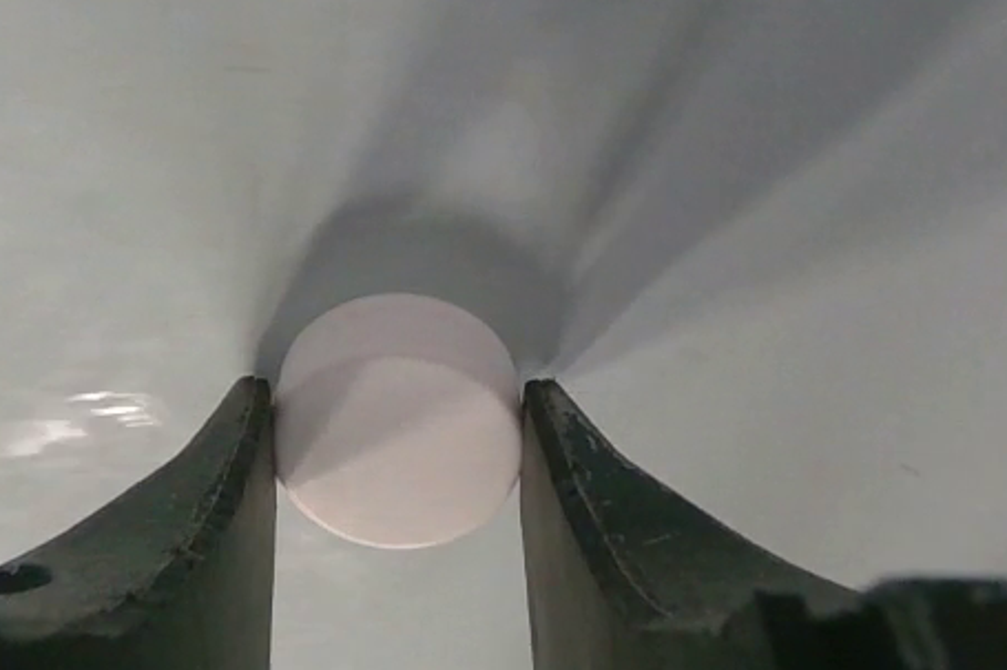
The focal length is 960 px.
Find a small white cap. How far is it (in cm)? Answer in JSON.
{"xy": [397, 383], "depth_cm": 13.4}
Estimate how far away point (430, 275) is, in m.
0.142
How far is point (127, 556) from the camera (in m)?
0.082
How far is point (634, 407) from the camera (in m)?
0.160
